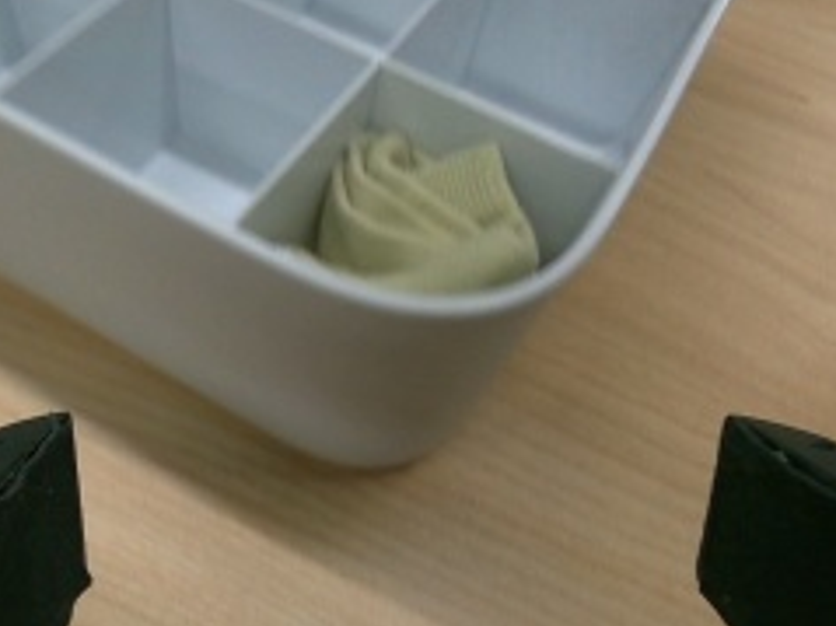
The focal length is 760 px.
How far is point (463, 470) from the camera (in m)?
0.188
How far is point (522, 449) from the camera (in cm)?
19.2
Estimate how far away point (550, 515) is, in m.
0.184
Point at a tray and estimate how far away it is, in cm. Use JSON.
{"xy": [99, 127], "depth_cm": 19.4}
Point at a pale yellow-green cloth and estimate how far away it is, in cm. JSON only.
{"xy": [424, 229], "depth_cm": 16.8}
